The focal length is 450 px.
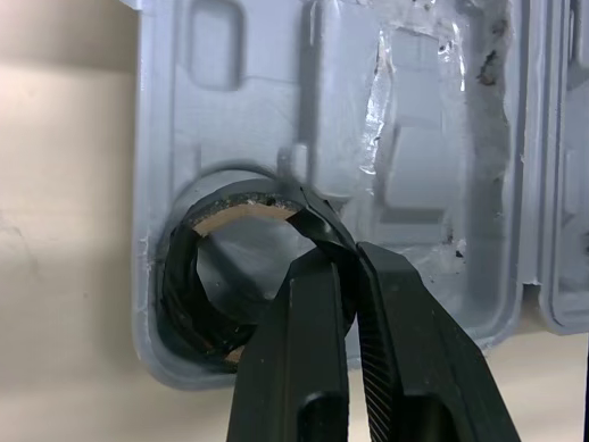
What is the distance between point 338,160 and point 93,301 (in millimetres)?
73

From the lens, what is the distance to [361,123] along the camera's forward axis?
0.406ft

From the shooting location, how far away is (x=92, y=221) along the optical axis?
113mm

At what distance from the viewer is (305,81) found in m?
0.117

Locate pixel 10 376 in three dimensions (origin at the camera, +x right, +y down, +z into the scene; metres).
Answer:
(-0.069, 0.038, 0.111)

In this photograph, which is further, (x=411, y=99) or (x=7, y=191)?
(x=411, y=99)

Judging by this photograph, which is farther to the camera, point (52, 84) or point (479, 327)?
point (479, 327)

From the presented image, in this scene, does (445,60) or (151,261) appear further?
(445,60)

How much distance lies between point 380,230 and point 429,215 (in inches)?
0.76

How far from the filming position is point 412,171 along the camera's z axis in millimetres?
134

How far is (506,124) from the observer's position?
14.6 cm

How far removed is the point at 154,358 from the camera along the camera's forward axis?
99 millimetres

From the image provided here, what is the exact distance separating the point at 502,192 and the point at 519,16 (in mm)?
59

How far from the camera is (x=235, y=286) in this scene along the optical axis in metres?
0.109

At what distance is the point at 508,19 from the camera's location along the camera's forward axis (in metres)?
0.143

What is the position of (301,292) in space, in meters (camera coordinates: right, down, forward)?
(0.001, 0.012, 0.078)

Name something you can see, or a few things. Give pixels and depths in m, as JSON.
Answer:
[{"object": "tape roll", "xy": [179, 302], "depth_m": 0.096}]

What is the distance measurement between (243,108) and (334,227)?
41mm
